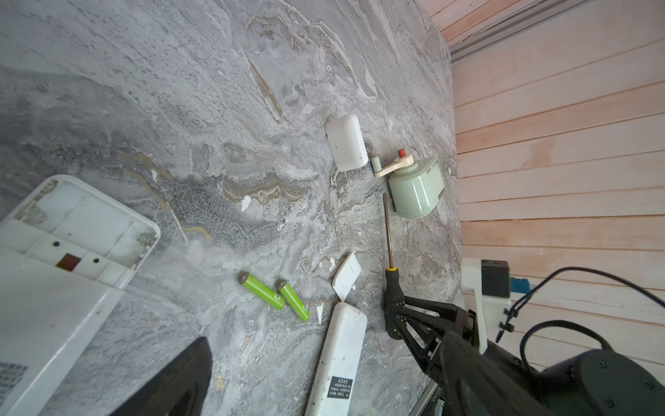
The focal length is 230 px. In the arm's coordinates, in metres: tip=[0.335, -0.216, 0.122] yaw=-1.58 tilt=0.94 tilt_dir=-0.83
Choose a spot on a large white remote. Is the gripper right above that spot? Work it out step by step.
Large white remote: at (65, 259)
Spot straight below the gripper: (215, 303)
Error right in the picture ≈ -0.075 m
Error up in the picture ≈ 0.033 m
Picture right, in the arm's axes = (cos(yaw), sin(yaw)) = (cos(-1.58), sin(-1.58)) = (-0.009, -1.000)
Picture up, in the arm's axes = (-sin(yaw), cos(yaw)) = (1.000, -0.009)
Move = error right × picture right + error up × picture up = -0.075 × (-0.009, -1.000) + 0.033 × (1.000, -0.009) = (0.034, 0.075) m
New position = tip + move = (0.335, -0.216) + (0.034, 0.075) = (0.369, -0.141) m
Length of the move = √(0.034² + 0.075²) = 0.082 m
Lined up (within 0.02 m)? 0.082 ≥ 0.02, so no
